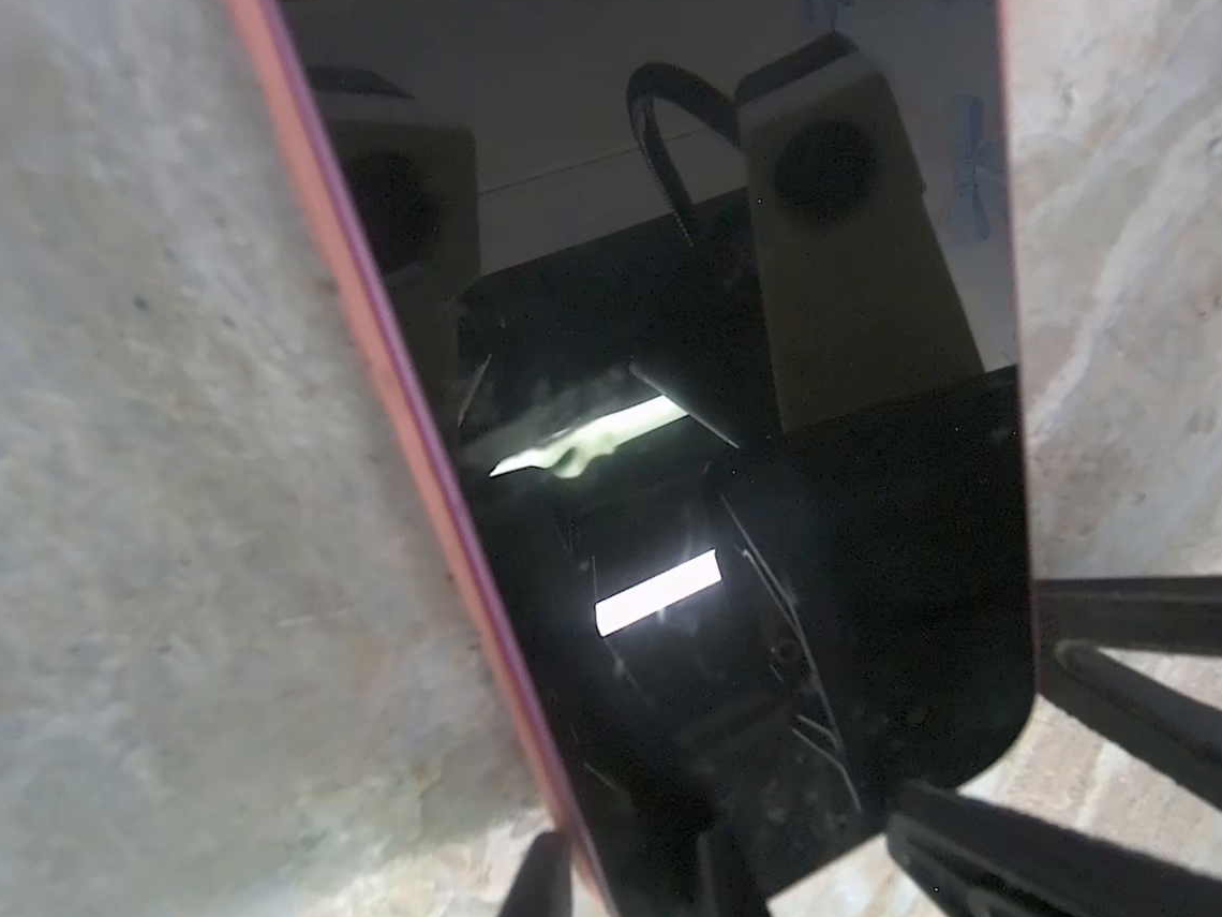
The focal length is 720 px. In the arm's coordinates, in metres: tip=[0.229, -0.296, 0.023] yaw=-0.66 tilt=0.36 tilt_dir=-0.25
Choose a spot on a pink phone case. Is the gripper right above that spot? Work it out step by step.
Pink phone case: at (353, 264)
Spot straight below the gripper: (621, 871)
Offset right in the image ≈ -0.025 m
Offset up in the image ≈ 0.073 m
Image right, in the arm's axes = (cos(yaw), sin(yaw)) = (cos(-0.66), sin(-0.66)) = (0.790, -0.613)
Image up, in the arm's axes = (-sin(yaw), cos(yaw)) = (0.613, 0.790)
Move = offset right × image right + offset up × image up = -0.025 × (0.790, -0.613) + 0.073 × (0.613, 0.790) = (0.025, 0.073) m
Goal = tip + move = (0.229, -0.296) + (0.025, 0.073) = (0.254, -0.223) m
Distance to move = √(0.025² + 0.073²) = 0.077 m
Lined up (within 0.02 m)? 0.077 ≥ 0.02, so no
